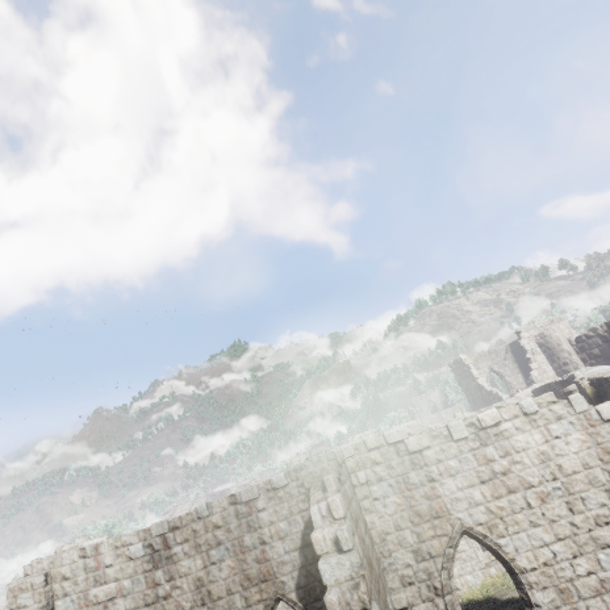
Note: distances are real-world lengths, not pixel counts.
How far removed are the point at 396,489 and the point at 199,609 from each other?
6.45 meters

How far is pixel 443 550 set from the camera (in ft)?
36.6

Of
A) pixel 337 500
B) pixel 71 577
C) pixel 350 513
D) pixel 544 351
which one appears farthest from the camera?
pixel 544 351

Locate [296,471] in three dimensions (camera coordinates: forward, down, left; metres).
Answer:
(12.36, 4.93, 0.32)

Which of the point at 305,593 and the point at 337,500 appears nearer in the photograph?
the point at 337,500

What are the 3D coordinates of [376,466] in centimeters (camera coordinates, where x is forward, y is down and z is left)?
(1208, 458, -195)

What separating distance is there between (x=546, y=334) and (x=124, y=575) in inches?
869

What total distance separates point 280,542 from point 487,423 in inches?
259

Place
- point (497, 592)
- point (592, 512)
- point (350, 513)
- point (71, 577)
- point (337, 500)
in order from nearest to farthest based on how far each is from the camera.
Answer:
point (337, 500)
point (350, 513)
point (592, 512)
point (71, 577)
point (497, 592)

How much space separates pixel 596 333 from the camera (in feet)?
70.7

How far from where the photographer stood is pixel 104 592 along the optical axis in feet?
38.5

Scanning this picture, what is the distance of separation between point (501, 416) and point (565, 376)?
329 inches

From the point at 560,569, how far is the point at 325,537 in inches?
270

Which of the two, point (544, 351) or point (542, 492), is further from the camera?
point (544, 351)

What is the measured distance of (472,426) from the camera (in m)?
12.1

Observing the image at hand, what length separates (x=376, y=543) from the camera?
11144 mm

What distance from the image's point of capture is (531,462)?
11594mm

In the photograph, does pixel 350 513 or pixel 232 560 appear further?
pixel 232 560

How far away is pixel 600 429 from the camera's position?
11657 mm

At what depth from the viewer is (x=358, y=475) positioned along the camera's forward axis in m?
11.7

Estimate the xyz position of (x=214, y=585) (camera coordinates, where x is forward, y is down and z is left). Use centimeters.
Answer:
(1160, 795, 260)

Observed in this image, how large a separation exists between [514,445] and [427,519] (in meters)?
3.06

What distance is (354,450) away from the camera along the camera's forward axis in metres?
12.3
